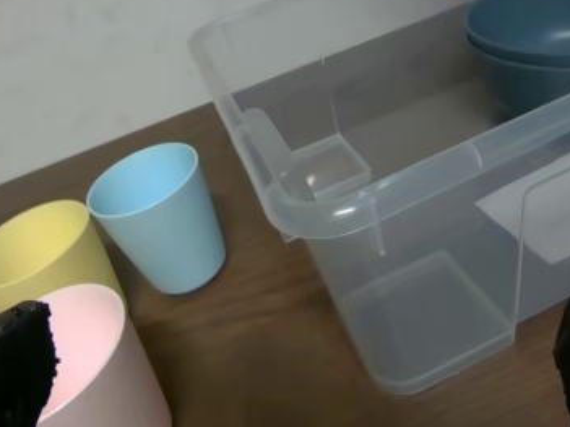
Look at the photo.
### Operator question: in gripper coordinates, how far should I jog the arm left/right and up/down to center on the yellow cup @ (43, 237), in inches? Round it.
left by 7 inches and down by 5 inches

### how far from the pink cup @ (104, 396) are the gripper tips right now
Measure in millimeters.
approximately 161 millimeters

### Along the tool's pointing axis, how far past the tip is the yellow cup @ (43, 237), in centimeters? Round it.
approximately 21 centimeters

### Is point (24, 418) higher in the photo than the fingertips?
no

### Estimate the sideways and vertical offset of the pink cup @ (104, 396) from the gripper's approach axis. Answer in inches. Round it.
left by 3 inches and down by 5 inches

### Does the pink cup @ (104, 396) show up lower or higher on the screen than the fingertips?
lower

